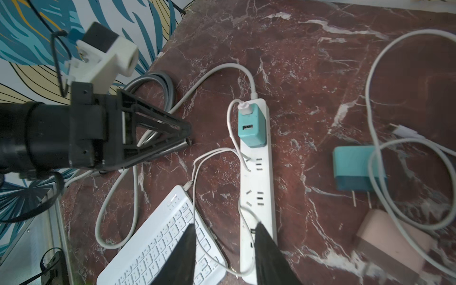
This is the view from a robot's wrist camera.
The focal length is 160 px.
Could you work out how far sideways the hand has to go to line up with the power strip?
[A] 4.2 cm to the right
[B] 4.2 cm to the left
[A]
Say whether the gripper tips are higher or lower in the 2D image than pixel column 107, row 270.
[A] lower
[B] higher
[B]
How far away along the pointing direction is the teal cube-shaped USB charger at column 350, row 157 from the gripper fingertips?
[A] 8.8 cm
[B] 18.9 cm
[A]
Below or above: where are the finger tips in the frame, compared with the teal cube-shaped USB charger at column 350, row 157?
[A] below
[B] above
[A]
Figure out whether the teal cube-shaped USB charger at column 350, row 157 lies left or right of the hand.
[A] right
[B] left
[A]
